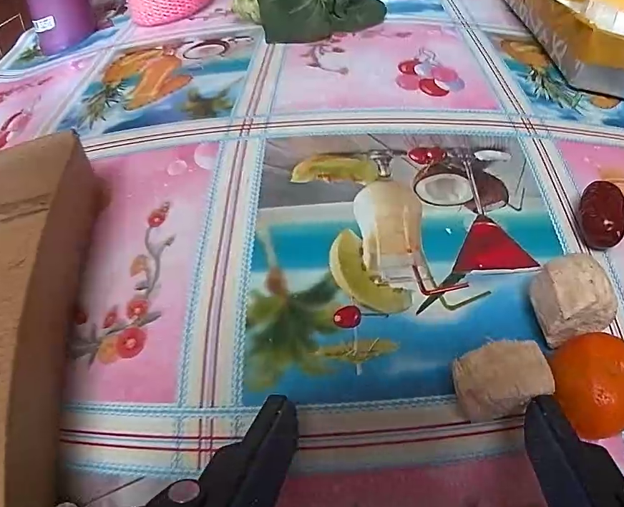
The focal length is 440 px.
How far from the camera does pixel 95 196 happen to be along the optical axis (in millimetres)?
186

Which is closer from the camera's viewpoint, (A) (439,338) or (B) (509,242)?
(A) (439,338)

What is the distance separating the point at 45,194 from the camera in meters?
0.14

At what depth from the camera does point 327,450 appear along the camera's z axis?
0.12m

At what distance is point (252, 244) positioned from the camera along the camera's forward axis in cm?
16.8

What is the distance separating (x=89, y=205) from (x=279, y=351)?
0.364ft

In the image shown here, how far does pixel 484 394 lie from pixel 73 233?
0.16m

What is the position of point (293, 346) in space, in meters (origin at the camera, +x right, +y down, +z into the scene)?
(-0.006, 0.030, 0.140)

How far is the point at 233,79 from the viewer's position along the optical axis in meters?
0.25

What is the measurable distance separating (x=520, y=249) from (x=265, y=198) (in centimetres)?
10.5

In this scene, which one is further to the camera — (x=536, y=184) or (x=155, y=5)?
(x=155, y=5)

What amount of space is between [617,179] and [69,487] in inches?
10.59

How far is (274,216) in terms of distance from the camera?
6.92 inches

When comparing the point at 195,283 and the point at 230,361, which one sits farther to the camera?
the point at 195,283

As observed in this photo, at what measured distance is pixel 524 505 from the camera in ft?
0.33

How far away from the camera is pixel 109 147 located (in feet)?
0.72

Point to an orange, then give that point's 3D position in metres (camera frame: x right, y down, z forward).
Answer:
[600, 385], at (0.078, 0.036, 0.098)

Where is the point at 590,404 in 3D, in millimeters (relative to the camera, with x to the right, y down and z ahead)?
(75, 42, 98)
